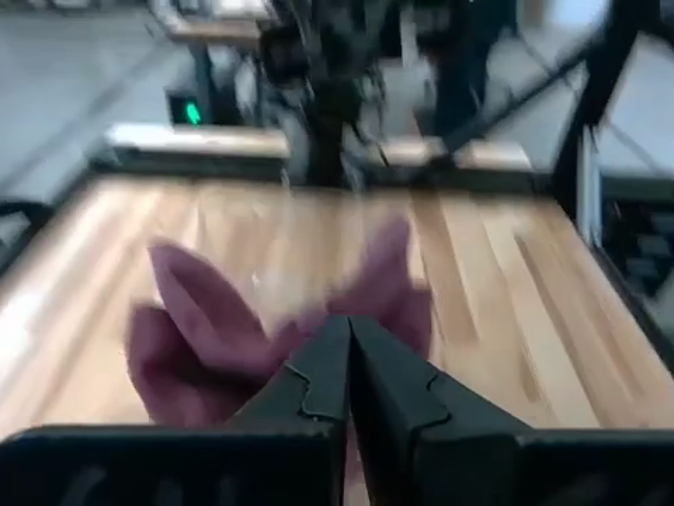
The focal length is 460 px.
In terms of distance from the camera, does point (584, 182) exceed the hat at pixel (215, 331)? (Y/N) Y.
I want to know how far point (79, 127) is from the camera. Looks like 115.1 inches.
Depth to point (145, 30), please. 185.3 inches.
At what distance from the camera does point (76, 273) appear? It's about 21.1 inches away.
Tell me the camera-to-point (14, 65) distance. It's roughly 147.9 inches from the lens.
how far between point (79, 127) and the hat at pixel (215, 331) roughly 128.4 inches
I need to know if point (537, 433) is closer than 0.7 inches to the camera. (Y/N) N.
